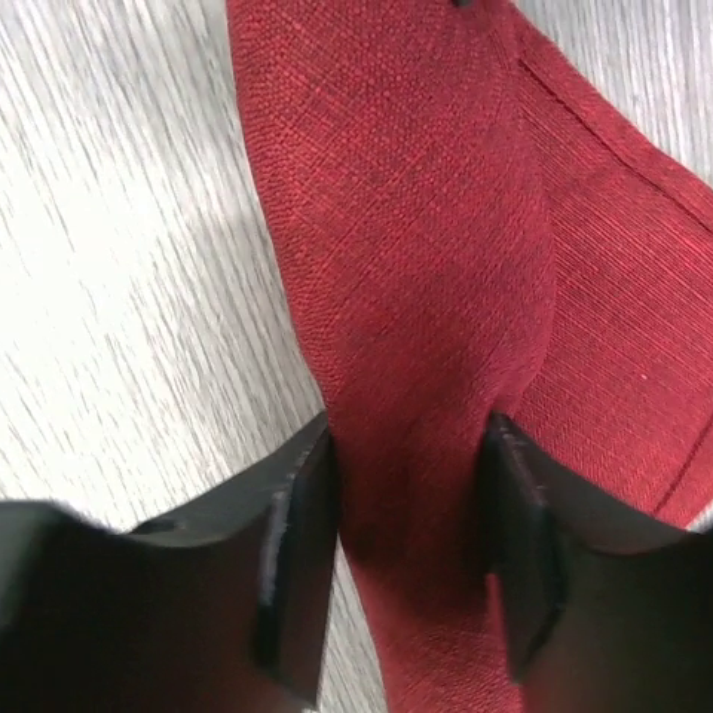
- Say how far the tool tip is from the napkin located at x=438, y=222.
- 56 millimeters
